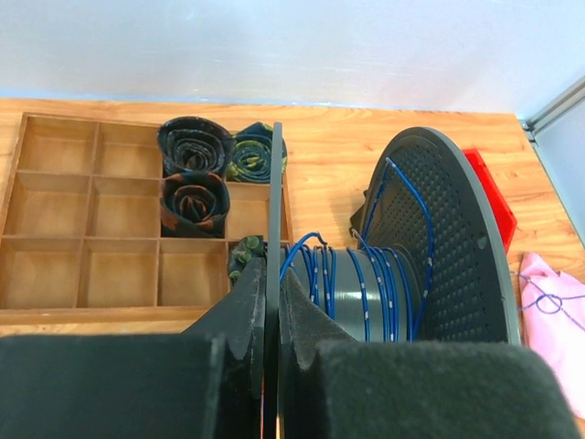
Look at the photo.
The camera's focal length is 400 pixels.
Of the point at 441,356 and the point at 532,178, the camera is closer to the point at 441,356.
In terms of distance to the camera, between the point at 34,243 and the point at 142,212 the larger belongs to the point at 142,212.
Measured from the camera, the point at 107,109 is 580 mm away.
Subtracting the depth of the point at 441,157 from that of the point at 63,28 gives 321 mm.
